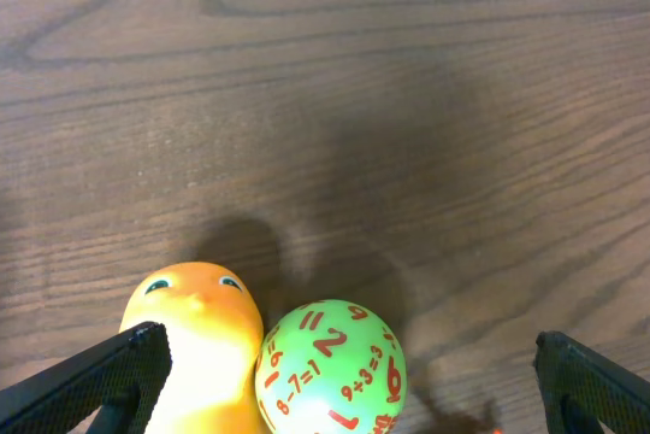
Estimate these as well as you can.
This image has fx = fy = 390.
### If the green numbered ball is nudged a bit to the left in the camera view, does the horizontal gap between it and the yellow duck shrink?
yes

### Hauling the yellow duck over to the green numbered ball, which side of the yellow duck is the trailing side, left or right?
left

